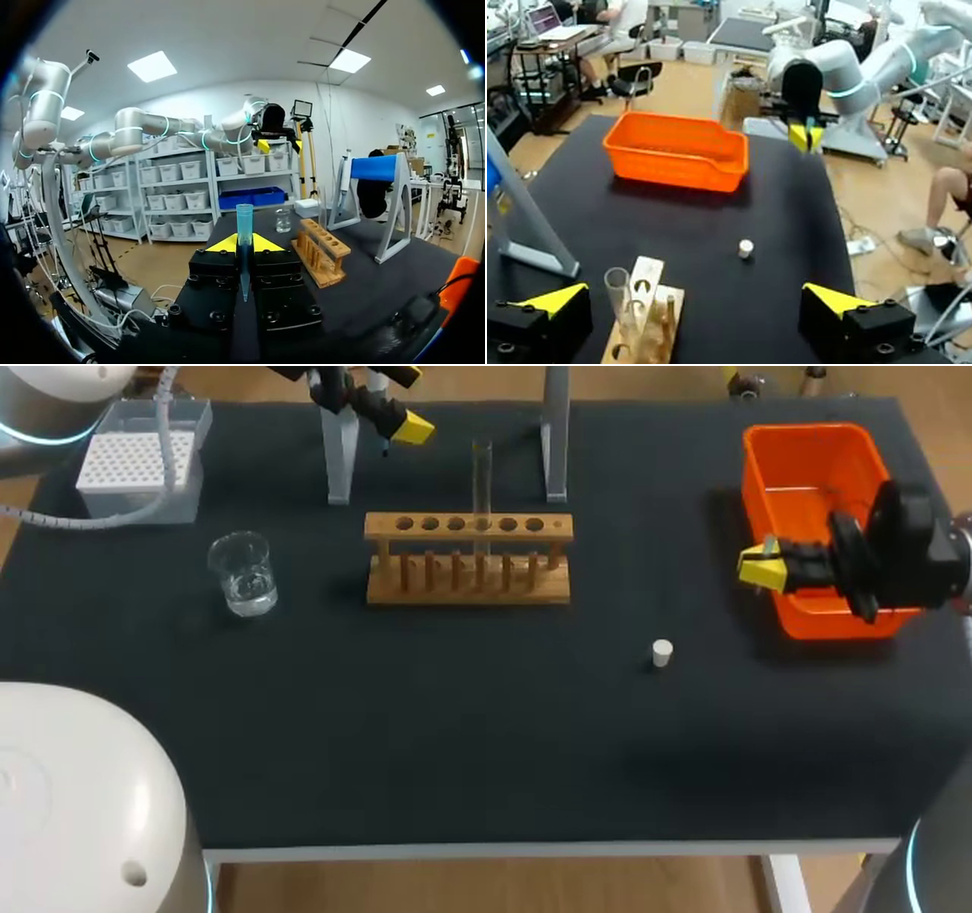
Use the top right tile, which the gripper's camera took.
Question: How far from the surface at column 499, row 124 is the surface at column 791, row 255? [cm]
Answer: About 139.3 cm.

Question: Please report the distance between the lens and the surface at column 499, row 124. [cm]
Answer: About 105.6 cm.

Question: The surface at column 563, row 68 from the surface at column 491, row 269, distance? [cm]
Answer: About 249.1 cm.

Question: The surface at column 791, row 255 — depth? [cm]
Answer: About 51.2 cm.

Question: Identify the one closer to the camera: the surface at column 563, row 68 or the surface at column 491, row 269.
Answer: The surface at column 491, row 269.

